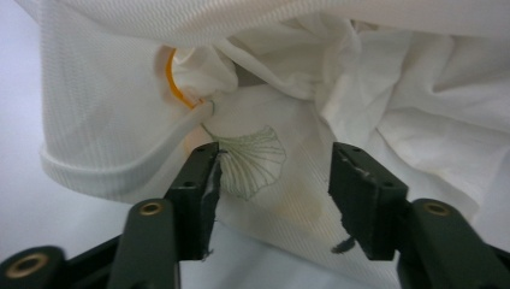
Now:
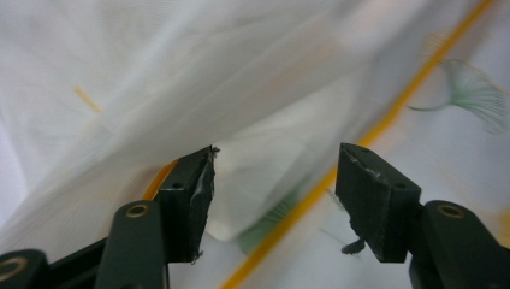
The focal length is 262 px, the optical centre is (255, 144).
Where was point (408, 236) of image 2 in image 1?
on the gripper
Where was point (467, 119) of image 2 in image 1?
out of view
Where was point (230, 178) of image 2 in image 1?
hidden
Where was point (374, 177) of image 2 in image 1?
on the gripper
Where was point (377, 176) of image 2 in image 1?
on the gripper
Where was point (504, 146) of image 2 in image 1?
out of view
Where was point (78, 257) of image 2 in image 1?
on the gripper
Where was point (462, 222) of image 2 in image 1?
on the gripper
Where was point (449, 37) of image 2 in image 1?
out of view
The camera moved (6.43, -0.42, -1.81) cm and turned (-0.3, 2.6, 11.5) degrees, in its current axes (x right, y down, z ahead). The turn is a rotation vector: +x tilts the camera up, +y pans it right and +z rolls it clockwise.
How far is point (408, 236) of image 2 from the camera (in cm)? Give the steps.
Match in image 1: it moves with the camera, so can't triangulate
Depth ≈ 6.8 cm
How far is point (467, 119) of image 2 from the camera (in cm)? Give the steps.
Match in image 1: out of view, so can't triangulate
Depth ≈ 15.4 cm
